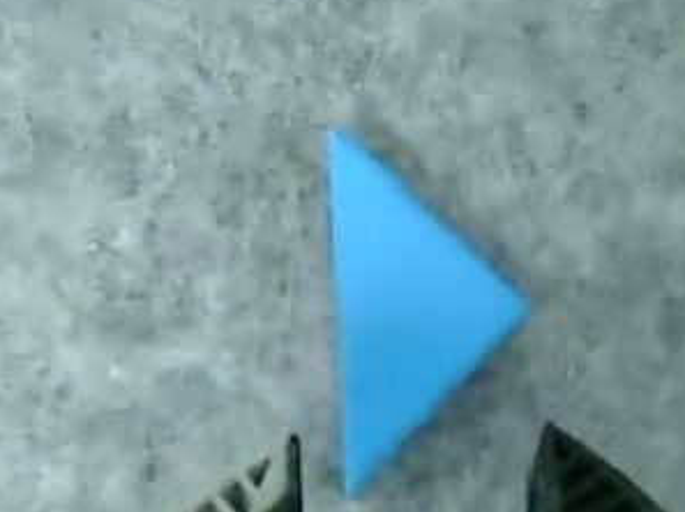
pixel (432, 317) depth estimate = 128 mm
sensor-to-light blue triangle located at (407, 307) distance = 129 mm
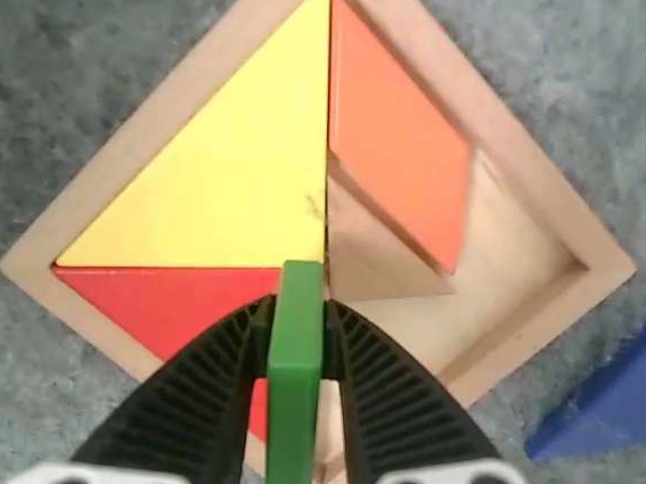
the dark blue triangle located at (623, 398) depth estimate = 172 mm
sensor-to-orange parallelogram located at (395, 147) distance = 141 mm
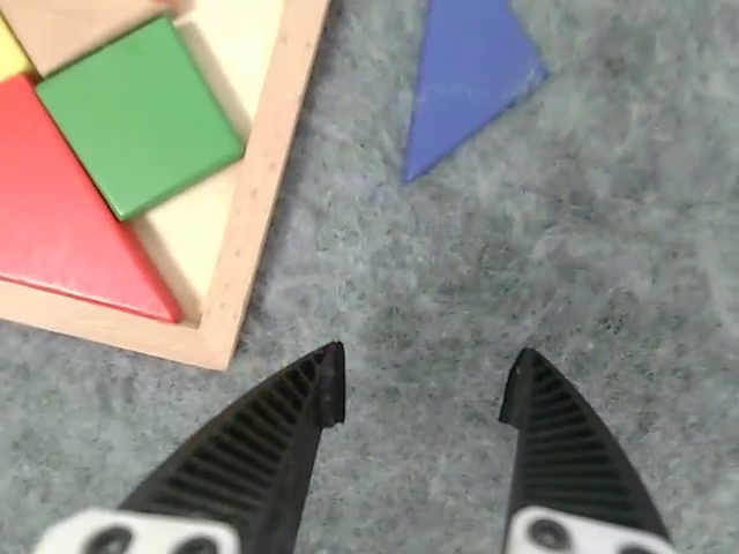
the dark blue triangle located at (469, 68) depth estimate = 142 mm
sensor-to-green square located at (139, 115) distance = 130 mm
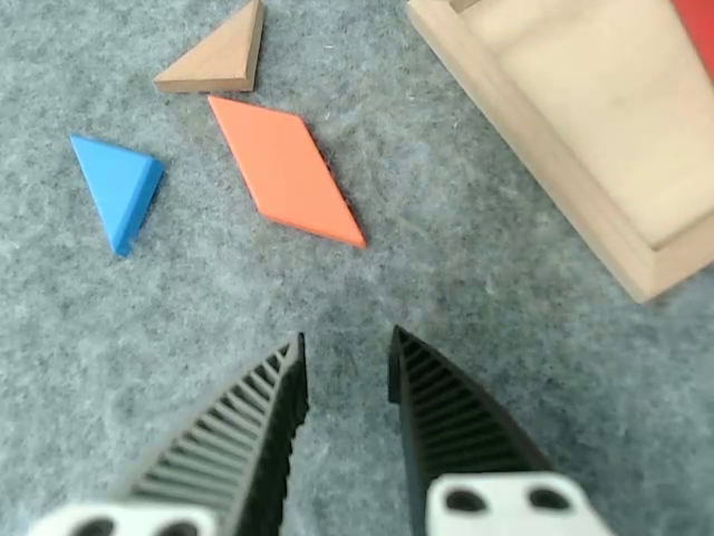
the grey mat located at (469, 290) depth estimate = 159 mm
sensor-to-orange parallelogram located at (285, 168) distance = 168 mm
